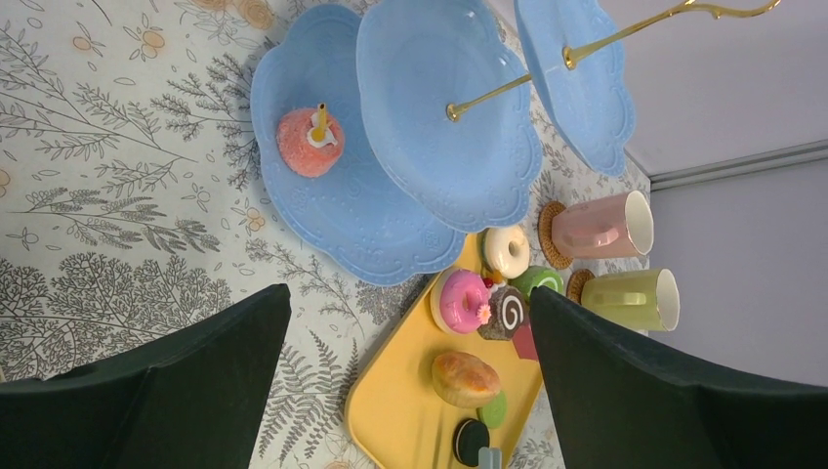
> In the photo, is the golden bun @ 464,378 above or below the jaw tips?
below
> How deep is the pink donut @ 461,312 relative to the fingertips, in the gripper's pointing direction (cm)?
13.0
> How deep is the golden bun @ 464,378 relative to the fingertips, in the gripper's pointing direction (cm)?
6.7
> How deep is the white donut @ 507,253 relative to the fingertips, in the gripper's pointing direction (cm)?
21.5
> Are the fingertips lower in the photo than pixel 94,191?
yes
